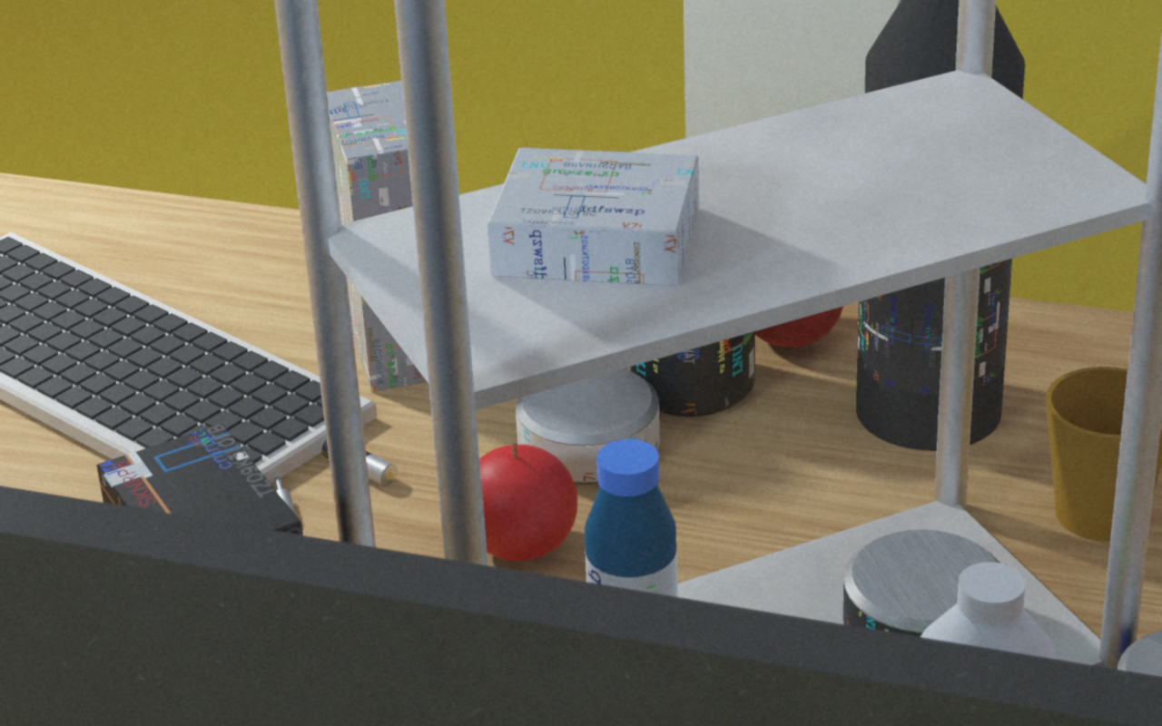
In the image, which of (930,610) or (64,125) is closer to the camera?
(930,610)

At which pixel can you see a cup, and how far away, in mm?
[1086,450], 1274 mm

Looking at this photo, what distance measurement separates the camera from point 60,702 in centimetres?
68.7

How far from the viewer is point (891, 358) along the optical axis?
1369 mm

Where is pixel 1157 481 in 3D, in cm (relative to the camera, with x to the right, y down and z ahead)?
(33.3, 6.8, 135.7)

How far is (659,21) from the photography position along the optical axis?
4197mm

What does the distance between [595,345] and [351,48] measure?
3242 millimetres

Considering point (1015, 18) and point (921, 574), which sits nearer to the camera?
point (921, 574)

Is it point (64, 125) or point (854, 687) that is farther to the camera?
point (64, 125)

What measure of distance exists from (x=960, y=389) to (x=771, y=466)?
14.4cm

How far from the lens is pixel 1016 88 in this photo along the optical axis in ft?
4.218

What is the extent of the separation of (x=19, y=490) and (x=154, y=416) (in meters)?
0.760

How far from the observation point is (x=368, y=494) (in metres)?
1.153

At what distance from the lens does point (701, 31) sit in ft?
8.036

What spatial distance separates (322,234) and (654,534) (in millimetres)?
223

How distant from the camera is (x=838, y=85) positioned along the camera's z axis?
243.4 centimetres

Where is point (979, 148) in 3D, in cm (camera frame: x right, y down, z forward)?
(19.0, -10.2, 111.8)

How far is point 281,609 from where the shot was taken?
639 mm

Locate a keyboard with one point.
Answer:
[143,367]
